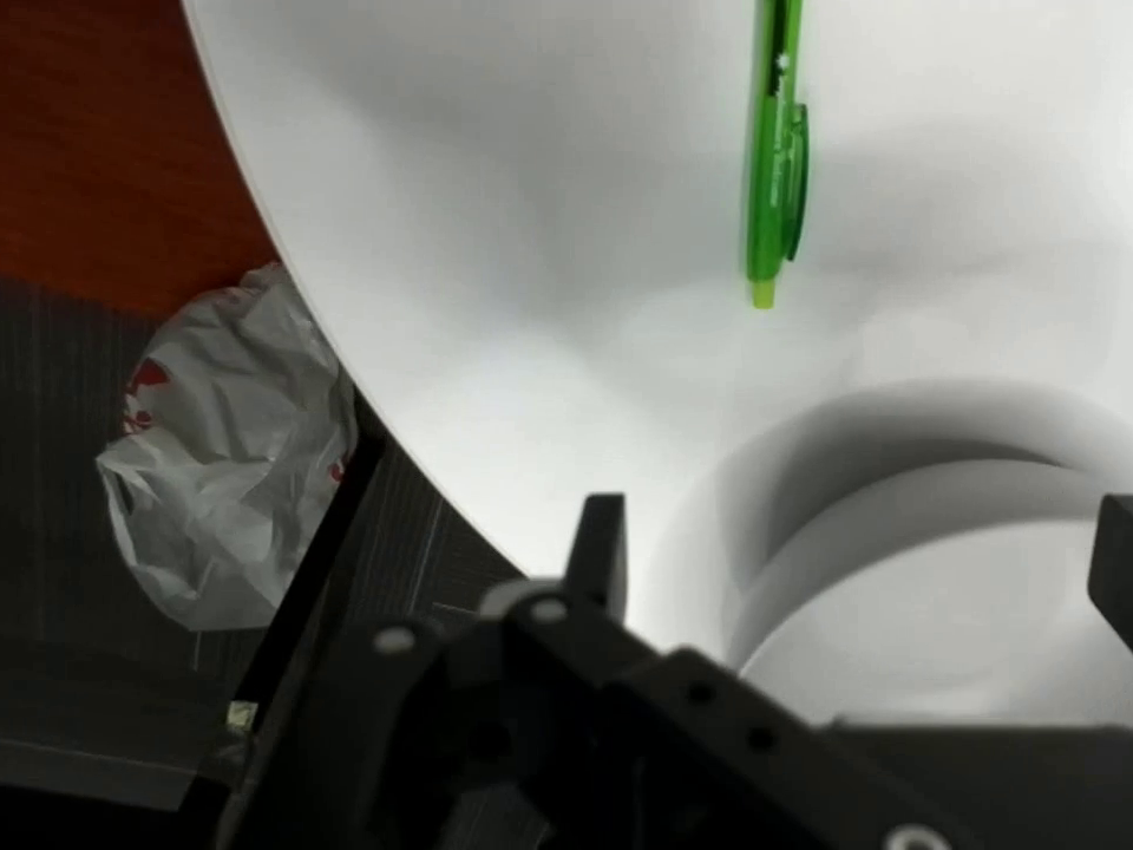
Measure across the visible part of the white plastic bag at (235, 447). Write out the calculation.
Real size ≈ 24.2 cm
Edge pixels: (126, 393), (332, 496)
Size in the image = √((332 - 126)² + (496 - 393)²) = 230 px
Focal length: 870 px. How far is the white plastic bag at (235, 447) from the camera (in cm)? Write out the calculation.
Depth = focal length × real size / size in the image = 870 × 24.2 / 230 = 91.5 cm
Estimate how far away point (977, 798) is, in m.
0.085
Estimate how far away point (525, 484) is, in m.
0.276
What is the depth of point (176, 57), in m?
0.872
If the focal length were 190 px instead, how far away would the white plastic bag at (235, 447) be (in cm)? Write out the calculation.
Depth = focal length × real size / size in the image = 190 × 24.2 / 230 = 20.0 cm
